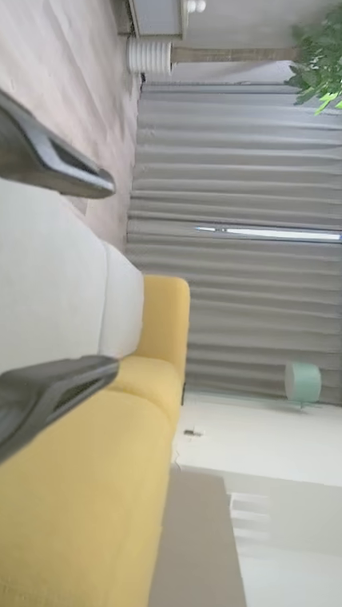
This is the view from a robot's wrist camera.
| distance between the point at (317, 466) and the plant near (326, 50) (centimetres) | 281 |
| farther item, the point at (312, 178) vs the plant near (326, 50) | point at (312, 178) |
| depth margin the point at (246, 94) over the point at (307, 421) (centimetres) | 88 |
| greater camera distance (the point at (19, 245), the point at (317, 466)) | point at (317, 466) |
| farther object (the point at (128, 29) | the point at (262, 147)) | point at (262, 147) |
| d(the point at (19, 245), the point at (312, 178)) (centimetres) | 349 |
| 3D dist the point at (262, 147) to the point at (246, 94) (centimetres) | 57 |
